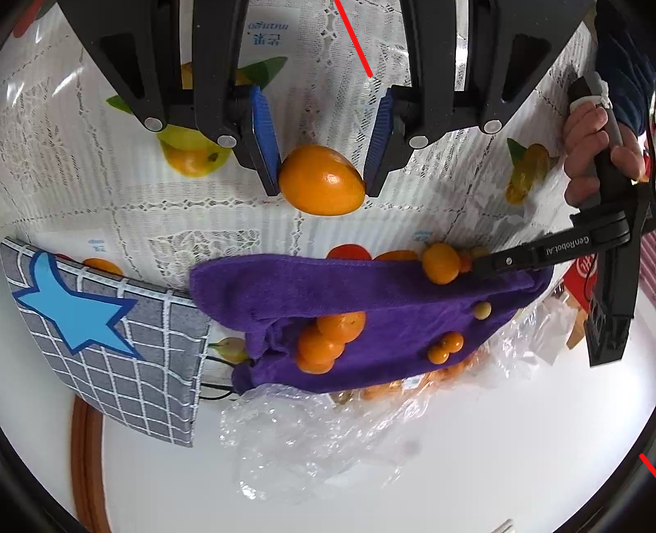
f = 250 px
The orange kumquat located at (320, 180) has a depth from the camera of ten centimetres.
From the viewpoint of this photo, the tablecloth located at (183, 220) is fourteen centimetres away.
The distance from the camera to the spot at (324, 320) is nineteen centimetres.
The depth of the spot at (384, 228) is seventeen centimetres.
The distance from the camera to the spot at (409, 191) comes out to fifteen centimetres.
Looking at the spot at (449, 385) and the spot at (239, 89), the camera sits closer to the spot at (239, 89).
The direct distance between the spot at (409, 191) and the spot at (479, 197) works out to seven centimetres.
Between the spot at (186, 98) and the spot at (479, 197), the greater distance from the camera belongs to the spot at (479, 197).
